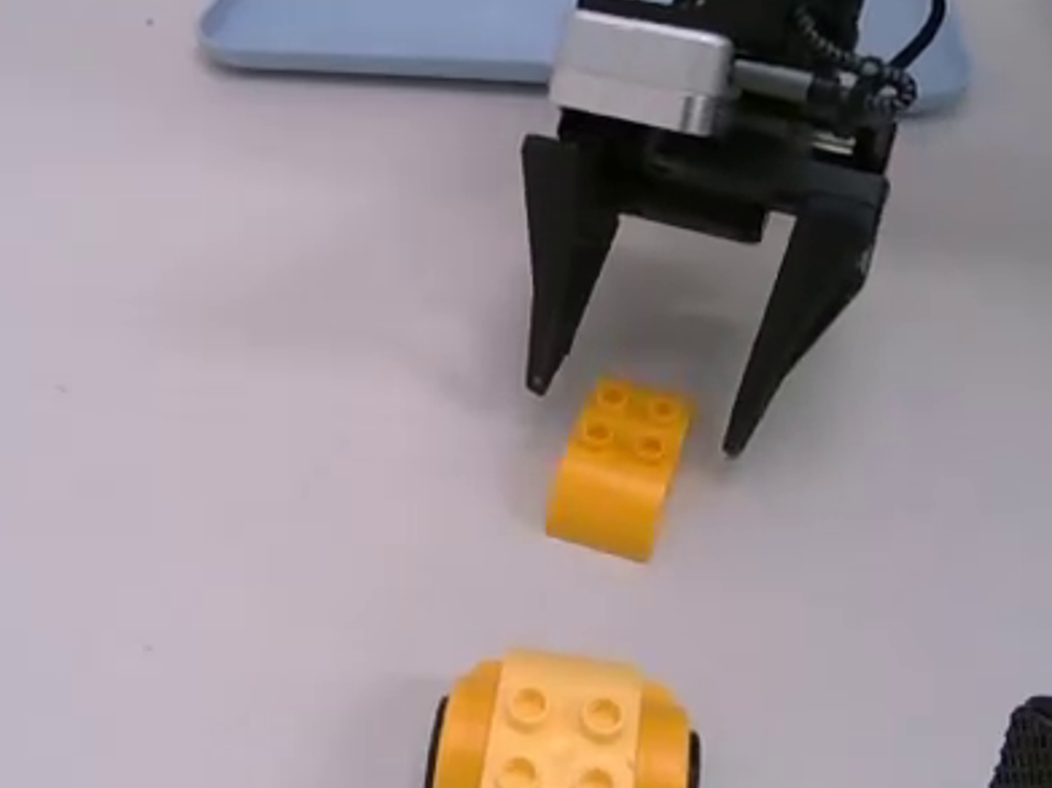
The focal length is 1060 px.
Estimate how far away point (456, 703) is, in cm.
23.8
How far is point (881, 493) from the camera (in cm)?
32.2
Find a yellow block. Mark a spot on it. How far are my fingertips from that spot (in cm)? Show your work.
Where the fingertips would meet: at (488, 762), depth ≈ 9.5 cm
Yellow block: at (625, 450), depth ≈ 30.5 cm
Forward = object depth - fingertip depth = 30.5 - 9.5 = 21.0 cm
Right of the fingertips ≈ 4.1 cm
Down from the fingertips ≈ -1.5 cm
Distance = √(forward² + right² + down²) = √(21.0² + 4.1² + (-1.5)²) = 21.4 cm
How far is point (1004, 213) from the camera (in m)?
0.427
